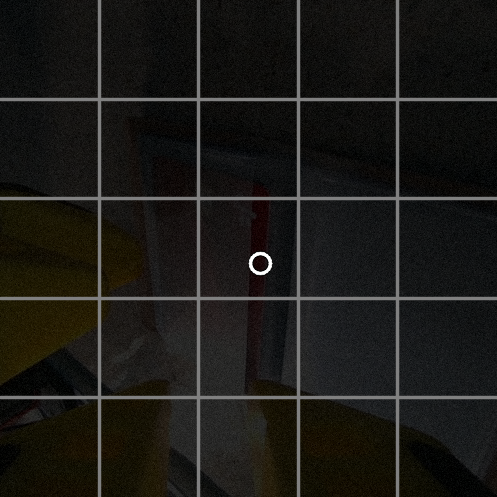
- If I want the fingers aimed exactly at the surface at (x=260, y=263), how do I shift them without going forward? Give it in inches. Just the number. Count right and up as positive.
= (0.6, 0.4)
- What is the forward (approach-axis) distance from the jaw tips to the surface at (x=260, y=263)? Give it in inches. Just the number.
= 1.9
